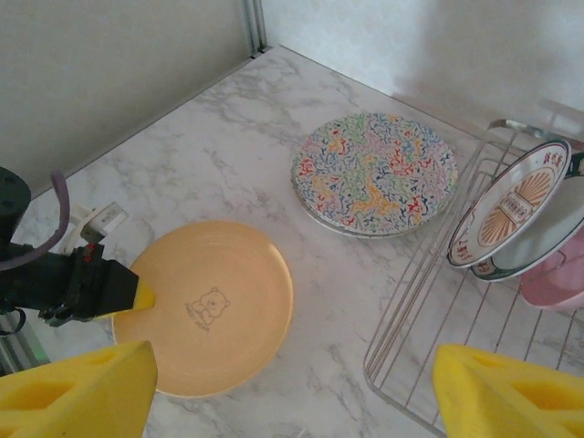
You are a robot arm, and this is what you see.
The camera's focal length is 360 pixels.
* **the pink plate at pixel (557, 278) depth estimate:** 14.7 inches
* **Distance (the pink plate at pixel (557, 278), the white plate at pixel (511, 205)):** 3.7 inches
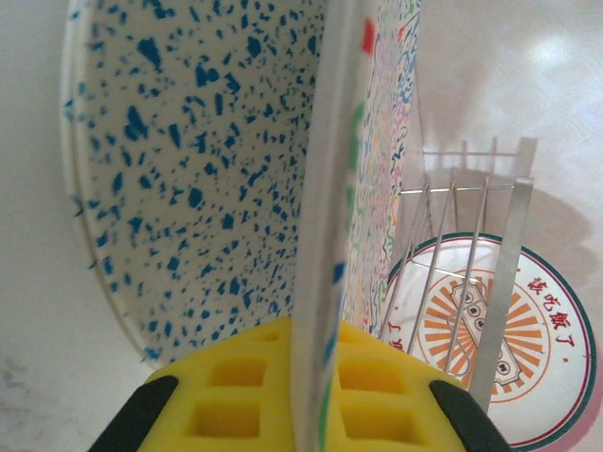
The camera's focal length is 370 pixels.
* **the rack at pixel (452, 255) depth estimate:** 13.5 inches
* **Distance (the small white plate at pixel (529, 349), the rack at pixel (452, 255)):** 4.0 inches
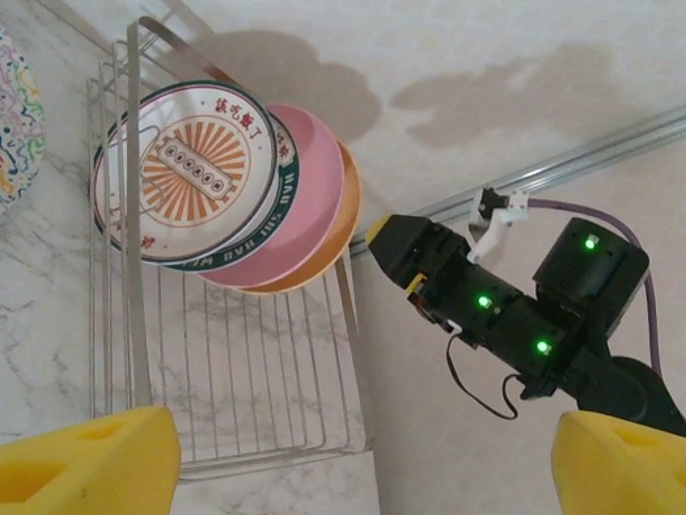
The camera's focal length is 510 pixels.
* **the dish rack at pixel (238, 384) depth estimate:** 22.8 inches
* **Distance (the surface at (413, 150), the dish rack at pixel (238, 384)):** 16.7 inches
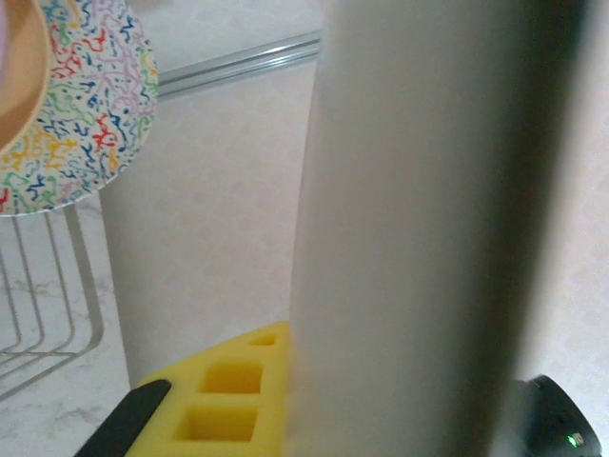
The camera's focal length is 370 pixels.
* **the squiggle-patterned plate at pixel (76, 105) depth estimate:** 13.4 inches
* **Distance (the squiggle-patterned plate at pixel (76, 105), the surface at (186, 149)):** 13.4 inches
